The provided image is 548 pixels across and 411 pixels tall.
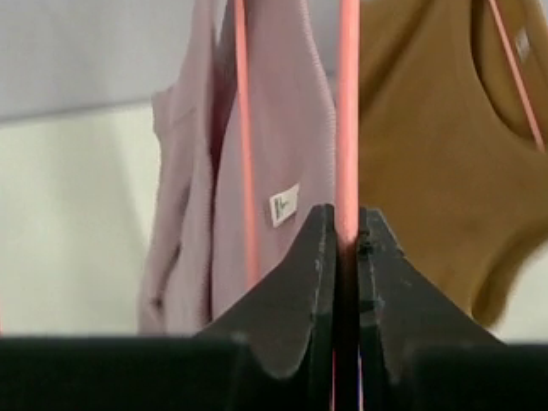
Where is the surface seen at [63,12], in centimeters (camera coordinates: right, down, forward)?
(-18.2, -16.9, 59.0)

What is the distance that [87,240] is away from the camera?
2.118ft

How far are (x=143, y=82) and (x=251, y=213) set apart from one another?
519mm

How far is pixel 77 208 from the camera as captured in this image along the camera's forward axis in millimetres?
661

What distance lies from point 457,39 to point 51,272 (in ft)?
1.34

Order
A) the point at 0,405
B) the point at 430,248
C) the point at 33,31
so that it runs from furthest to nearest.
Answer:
the point at 33,31 > the point at 430,248 > the point at 0,405

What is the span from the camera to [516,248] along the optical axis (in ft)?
1.47

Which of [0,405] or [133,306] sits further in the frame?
[133,306]

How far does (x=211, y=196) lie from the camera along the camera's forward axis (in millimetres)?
239

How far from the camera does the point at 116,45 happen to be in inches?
25.38

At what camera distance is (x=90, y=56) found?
0.65 m

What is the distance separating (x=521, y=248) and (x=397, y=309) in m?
0.39

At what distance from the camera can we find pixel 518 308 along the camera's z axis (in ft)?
2.22

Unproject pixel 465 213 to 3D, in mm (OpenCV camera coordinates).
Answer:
(144, 6, 488)

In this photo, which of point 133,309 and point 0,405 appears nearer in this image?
point 0,405

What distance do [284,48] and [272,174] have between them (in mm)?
40

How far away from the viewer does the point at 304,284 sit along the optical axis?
9.8 centimetres

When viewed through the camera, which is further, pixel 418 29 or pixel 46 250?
pixel 46 250

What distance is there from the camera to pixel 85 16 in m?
0.60

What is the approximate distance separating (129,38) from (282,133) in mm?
479

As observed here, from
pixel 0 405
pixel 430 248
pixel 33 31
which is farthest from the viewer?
pixel 33 31

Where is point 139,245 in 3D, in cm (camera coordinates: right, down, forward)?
(-12.4, 3.6, 65.1)
